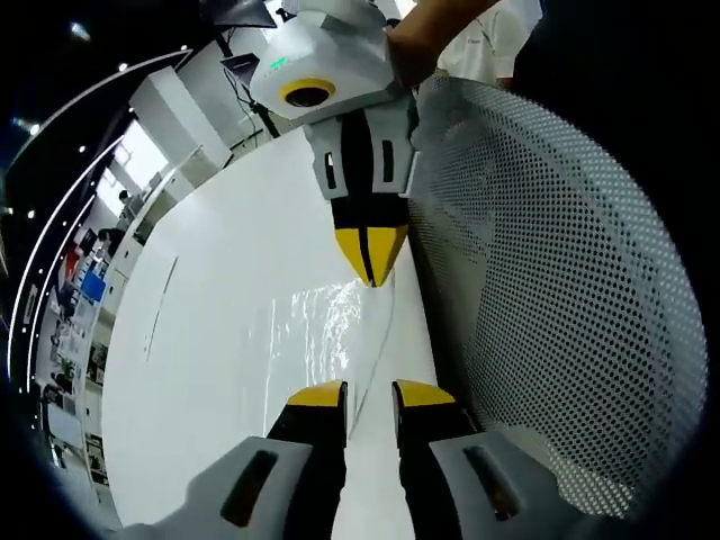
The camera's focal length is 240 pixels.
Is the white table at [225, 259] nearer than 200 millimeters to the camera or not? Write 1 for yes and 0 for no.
0

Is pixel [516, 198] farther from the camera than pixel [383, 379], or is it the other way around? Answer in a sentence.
Between pixel [383, 379] and pixel [516, 198], the one that lies farther from the camera is pixel [383, 379].

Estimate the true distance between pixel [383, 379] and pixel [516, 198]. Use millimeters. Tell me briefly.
The estimated distance from pixel [516, 198] to pixel [383, 379] is 180 millimeters.

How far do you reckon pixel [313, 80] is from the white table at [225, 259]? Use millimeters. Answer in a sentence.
Going straight from pixel [313, 80] to the white table at [225, 259] covers 391 millimeters.

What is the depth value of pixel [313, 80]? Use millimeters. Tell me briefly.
The depth at pixel [313, 80] is 79 millimeters.

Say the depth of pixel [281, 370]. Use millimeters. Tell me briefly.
Pixel [281, 370] appears at a camera distance of 229 millimeters.

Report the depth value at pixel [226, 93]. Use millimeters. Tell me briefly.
Along the camera's viewing axis, pixel [226, 93] is 3196 millimeters out.

